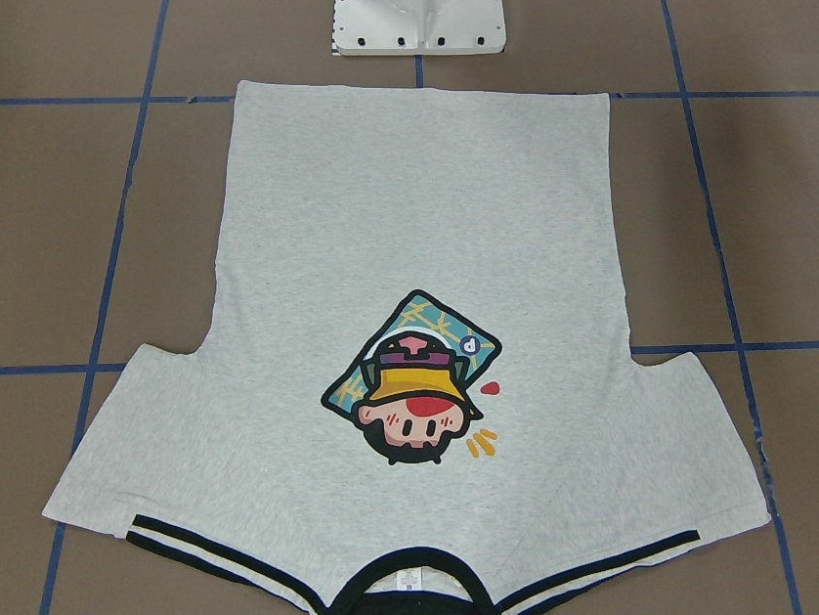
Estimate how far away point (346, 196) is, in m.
0.919
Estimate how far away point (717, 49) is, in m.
1.067
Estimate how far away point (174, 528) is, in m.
0.734
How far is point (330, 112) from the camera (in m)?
0.976
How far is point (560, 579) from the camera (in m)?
0.729
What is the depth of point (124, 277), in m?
0.858
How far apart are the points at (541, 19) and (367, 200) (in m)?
0.426
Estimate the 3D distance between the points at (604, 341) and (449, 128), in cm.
37.8
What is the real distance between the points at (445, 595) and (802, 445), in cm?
45.6
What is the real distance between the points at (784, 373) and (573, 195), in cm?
35.4
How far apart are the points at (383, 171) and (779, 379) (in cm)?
58.4
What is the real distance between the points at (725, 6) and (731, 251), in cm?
45.8
